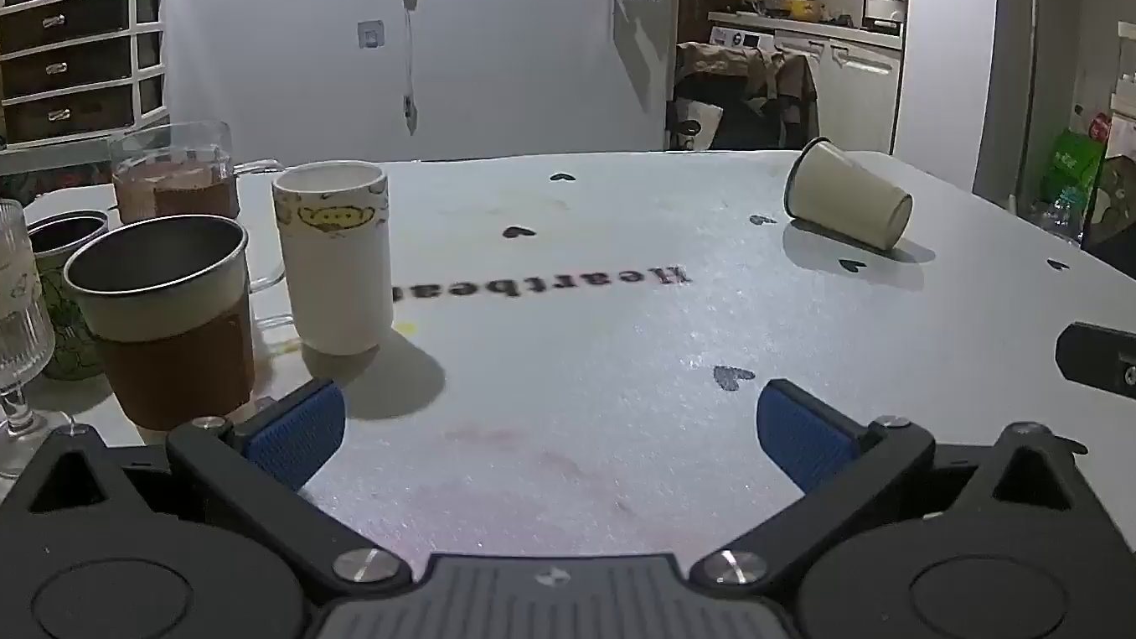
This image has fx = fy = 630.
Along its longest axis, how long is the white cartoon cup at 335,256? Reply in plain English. That's around 11.4 cm.
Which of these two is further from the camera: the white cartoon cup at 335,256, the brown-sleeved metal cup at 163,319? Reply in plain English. I'd go with the white cartoon cup.
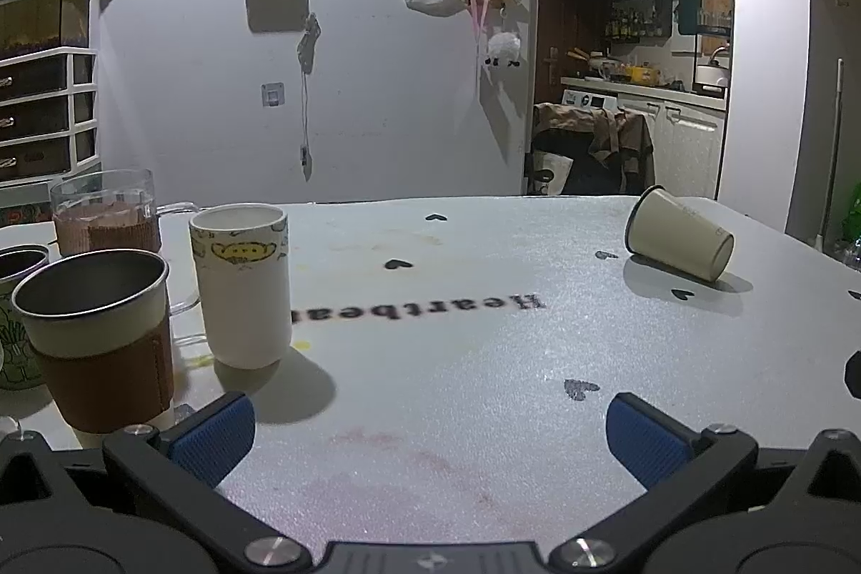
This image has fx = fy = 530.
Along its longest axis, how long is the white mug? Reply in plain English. That's around 11.3 cm.
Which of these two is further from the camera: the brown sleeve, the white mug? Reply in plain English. I'd go with the white mug.
